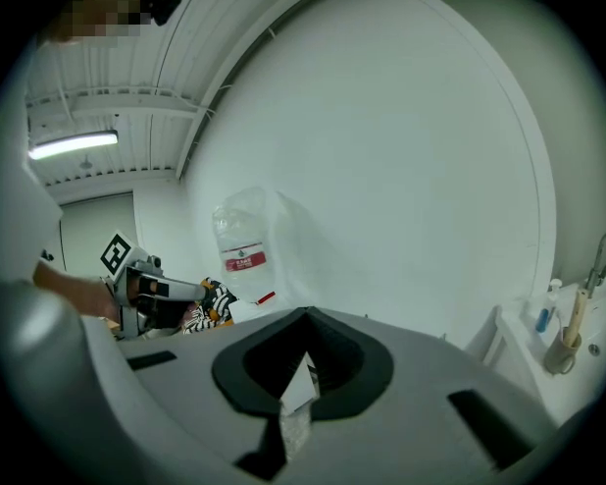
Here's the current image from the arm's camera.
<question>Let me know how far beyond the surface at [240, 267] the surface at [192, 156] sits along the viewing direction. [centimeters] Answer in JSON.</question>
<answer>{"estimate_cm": 119.1}</answer>
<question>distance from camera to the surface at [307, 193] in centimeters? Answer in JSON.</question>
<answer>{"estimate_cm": 70.1}</answer>
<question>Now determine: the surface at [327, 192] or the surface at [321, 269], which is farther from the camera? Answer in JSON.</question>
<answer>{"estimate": "surface at [321, 269]"}</answer>
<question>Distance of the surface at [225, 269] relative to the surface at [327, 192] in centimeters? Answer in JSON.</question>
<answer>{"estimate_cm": 60.5}</answer>
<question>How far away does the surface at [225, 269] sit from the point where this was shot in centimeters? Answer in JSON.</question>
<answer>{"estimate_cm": 67.3}</answer>
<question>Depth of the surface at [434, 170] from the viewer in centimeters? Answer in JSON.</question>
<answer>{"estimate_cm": 35.9}</answer>
